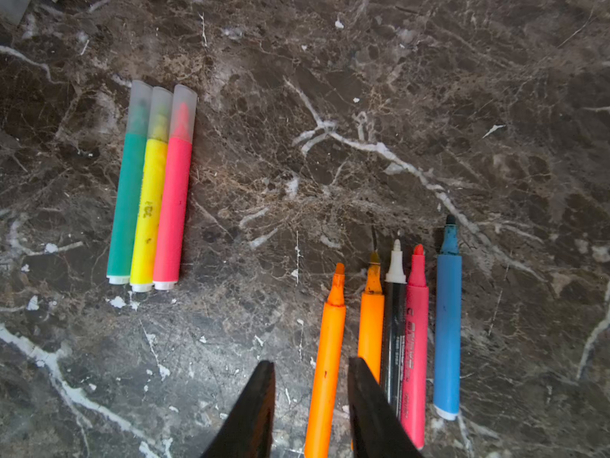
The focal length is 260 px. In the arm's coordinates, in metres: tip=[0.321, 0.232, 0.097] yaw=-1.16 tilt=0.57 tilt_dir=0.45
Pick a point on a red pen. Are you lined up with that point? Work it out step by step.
Red pen: pixel (417, 290)
Going straight down, the gripper lands at: (314, 318)
Error right in the image ~ 0.067 m
Error up in the image ~ 0.020 m
Image right, in the arm's axes = (cos(yaw), sin(yaw)) = (cos(-1.16), sin(-1.16)) = (0.399, -0.917)
Image up, in the arm's axes = (-sin(yaw), cos(yaw)) = (0.917, 0.399)
Move = error right * image right + error up * image up = 0.067 * (0.399, -0.917) + 0.020 * (0.917, 0.399) = (0.045, -0.053) m
Goal = tip + move = (0.321, 0.232) + (0.045, -0.053) = (0.366, 0.179) m
Length of the move = sqrt(0.045**2 + (-0.053)**2) = 0.070 m
Lined up (within 0.02 m)? 0.070 >= 0.02, so no
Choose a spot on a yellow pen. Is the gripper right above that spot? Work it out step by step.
Yellow pen: pixel (158, 136)
Going straight down, the gripper lands at: (314, 318)
Error right in the image ~ -0.111 m
Error up in the image ~ 0.118 m
Image right, in the arm's axes = (cos(yaw), sin(yaw)) = (cos(-1.16), sin(-1.16)) = (0.399, -0.917)
Image up, in the arm's axes = (-sin(yaw), cos(yaw)) = (0.917, 0.399)
Move = error right * image right + error up * image up = -0.111 * (0.399, -0.917) + 0.118 * (0.917, 0.399) = (0.064, 0.149) m
Goal = tip + move = (0.321, 0.232) + (0.064, 0.149) = (0.385, 0.381) m
Length of the move = sqrt(0.064**2 + 0.149**2) = 0.162 m
Lined up (within 0.02 m)? 0.162 >= 0.02, so no
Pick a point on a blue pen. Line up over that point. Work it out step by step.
Blue pen: pixel (447, 329)
Going straight down, the gripper lands at: (314, 318)
Error right in the image ~ 0.086 m
Error up in the image ~ -0.004 m
Image right, in the arm's axes = (cos(yaw), sin(yaw)) = (cos(-1.16), sin(-1.16)) = (0.399, -0.917)
Image up, in the arm's axes = (-sin(yaw), cos(yaw)) = (0.917, 0.399)
Move = error right * image right + error up * image up = 0.086 * (0.399, -0.917) + (-0.004) * (0.917, 0.399) = (0.031, -0.080) m
Goal = tip + move = (0.321, 0.232) + (0.031, -0.080) = (0.352, 0.152) m
Length of the move = sqrt(0.031**2 + (-0.080)**2) = 0.086 m
Lined up already (within 0.02 m)? 0.086 >= 0.02, so no
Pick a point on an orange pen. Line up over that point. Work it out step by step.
Orange pen: pixel (333, 313)
Going straight down, the gripper lands at: (314, 318)
Error right in the image ~ 0.012 m
Error up in the image ~ 0.006 m
Image right, in the arm's axes = (cos(yaw), sin(yaw)) = (cos(-1.16), sin(-1.16)) = (0.399, -0.917)
Image up, in the arm's axes = (-sin(yaw), cos(yaw)) = (0.917, 0.399)
Move = error right * image right + error up * image up = 0.012 * (0.399, -0.917) + 0.006 * (0.917, 0.399) = (0.010, -0.009) m
Goal = tip + move = (0.321, 0.232) + (0.010, -0.009) = (0.331, 0.223) m
Length of the move = sqrt(0.010**2 + (-0.009)**2) = 0.013 m
Lined up already (within 0.02 m)? 0.013 < 0.02, so yes
